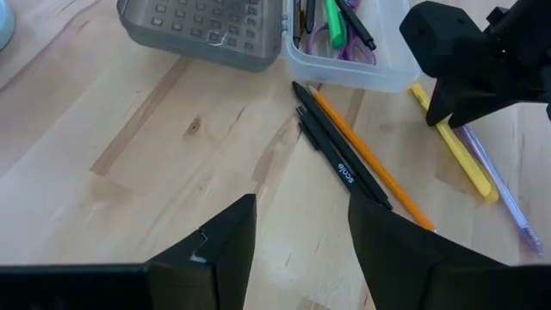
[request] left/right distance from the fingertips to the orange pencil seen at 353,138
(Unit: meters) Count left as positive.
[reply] -0.059
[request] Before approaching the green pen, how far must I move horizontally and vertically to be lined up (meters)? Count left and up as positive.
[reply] -0.050, 0.090
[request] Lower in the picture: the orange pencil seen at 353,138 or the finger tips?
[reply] the finger tips
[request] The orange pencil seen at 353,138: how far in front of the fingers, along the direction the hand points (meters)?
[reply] 0.152
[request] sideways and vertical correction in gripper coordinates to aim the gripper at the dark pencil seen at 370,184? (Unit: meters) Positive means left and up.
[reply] -0.069, -0.048
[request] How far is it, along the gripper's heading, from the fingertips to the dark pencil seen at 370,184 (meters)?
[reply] 0.121
